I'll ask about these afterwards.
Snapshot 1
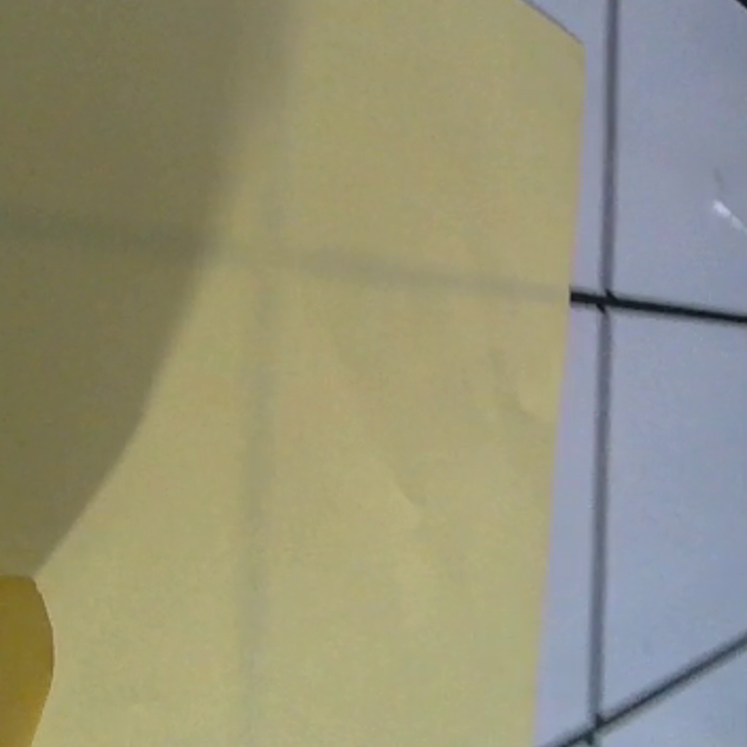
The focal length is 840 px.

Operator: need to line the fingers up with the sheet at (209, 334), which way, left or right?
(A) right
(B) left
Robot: B
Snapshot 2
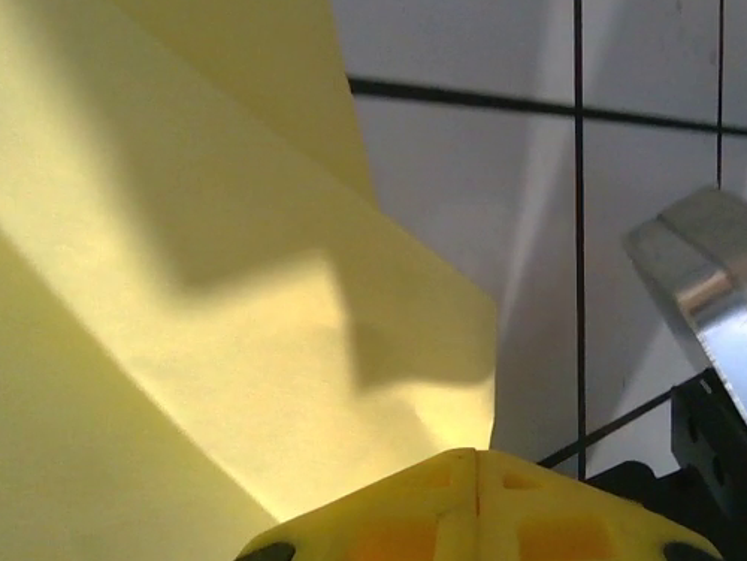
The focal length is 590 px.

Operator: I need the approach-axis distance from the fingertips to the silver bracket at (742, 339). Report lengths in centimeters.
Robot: 0.8 centimetres
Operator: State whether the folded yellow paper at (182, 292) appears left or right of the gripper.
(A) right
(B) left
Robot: B
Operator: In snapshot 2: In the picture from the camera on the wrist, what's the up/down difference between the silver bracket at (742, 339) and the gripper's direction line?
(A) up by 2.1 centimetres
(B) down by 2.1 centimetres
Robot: A
